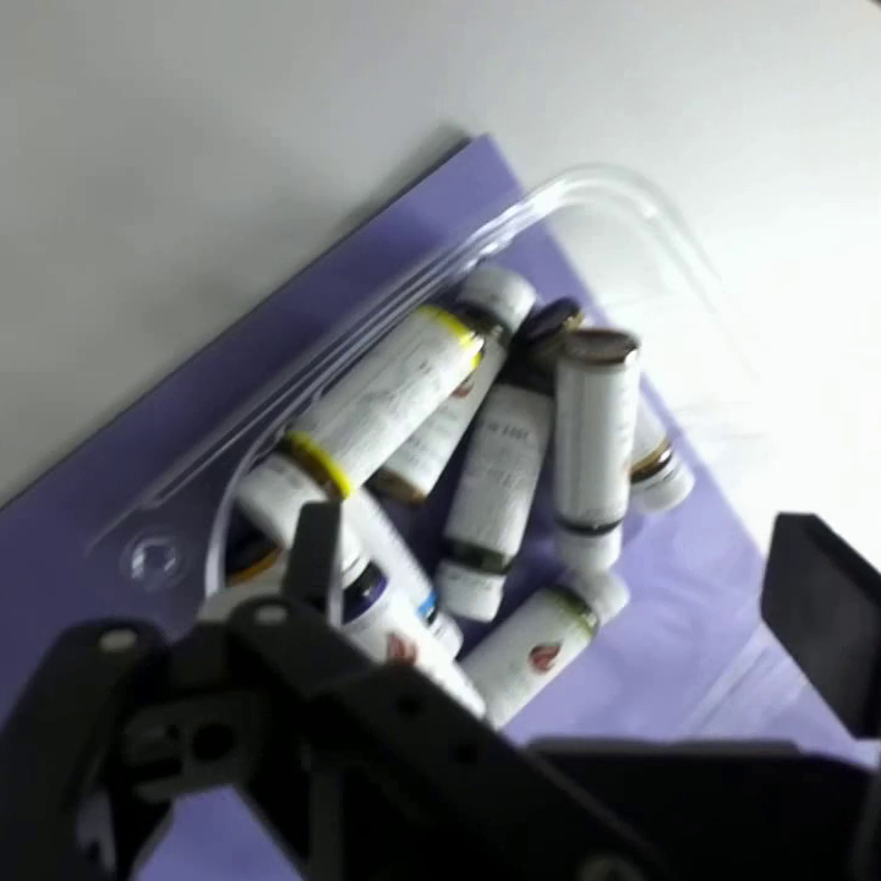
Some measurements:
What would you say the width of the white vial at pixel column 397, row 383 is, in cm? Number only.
2.3
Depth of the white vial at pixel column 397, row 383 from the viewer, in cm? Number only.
23.5
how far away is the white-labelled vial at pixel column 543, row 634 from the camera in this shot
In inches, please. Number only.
11.1
